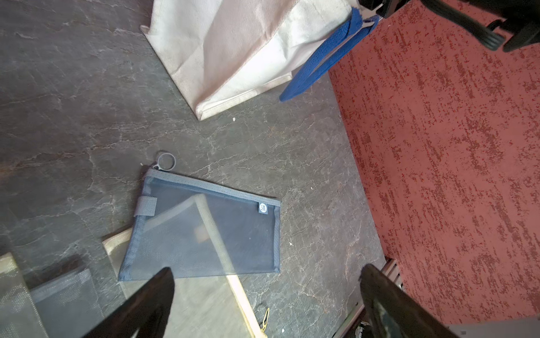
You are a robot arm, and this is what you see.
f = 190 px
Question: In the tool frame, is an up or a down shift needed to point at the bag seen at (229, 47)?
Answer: up

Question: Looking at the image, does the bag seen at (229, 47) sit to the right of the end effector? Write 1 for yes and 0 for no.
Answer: 0

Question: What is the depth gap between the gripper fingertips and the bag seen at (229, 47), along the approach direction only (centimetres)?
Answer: 21.1 cm

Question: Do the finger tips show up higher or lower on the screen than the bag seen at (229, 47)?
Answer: lower

